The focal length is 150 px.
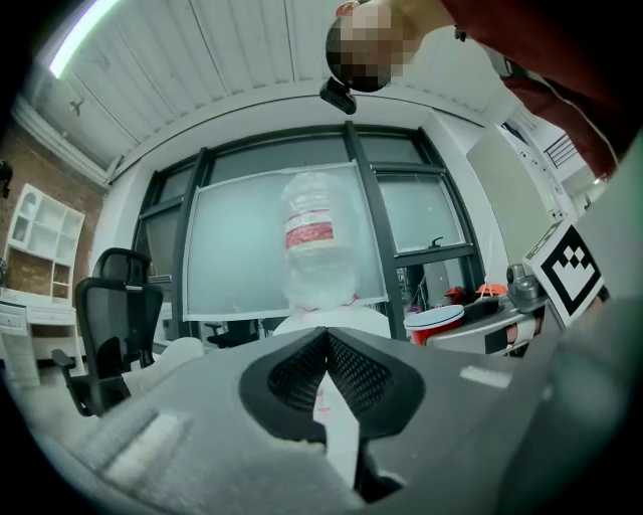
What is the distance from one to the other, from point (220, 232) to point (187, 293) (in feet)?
1.974

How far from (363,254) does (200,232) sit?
1409mm

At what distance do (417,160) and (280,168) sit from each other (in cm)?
152.6

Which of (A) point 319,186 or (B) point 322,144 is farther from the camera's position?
(B) point 322,144

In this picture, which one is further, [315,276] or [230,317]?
[230,317]

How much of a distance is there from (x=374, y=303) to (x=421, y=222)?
2.570 ft

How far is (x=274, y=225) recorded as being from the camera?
3.758ft

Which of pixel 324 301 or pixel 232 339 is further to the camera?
pixel 232 339

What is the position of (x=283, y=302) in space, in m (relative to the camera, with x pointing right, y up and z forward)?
(-0.286, -0.342, 1.041)

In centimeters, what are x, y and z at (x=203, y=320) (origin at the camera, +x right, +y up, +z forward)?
(-97.8, -53.5, 98.7)

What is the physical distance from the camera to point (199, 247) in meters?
1.105

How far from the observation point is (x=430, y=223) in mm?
1142

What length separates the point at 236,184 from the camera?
1.236 m

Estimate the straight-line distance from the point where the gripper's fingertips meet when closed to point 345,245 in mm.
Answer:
354

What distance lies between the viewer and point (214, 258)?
1090mm

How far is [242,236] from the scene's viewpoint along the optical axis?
3.697 feet

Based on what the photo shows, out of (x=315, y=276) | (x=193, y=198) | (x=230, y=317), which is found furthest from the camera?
(x=193, y=198)

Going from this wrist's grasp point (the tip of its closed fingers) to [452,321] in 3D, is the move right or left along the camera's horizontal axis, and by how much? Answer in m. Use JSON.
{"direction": "right", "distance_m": 0.123}

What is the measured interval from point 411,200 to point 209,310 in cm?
193.0

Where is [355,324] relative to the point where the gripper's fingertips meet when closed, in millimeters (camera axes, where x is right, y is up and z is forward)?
(75, -130, 264)

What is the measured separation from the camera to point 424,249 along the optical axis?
1.029 metres

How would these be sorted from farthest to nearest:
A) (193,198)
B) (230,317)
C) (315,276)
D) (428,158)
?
(428,158)
(193,198)
(230,317)
(315,276)

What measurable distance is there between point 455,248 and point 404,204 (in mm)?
581

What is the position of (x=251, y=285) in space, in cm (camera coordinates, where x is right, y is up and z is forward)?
(-53.8, -22.8, 105.8)

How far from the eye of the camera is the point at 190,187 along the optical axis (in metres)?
1.132

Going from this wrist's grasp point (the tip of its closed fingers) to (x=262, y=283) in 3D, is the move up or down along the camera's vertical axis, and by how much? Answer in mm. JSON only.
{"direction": "down", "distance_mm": 156}

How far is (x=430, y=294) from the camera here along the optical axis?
1214 mm
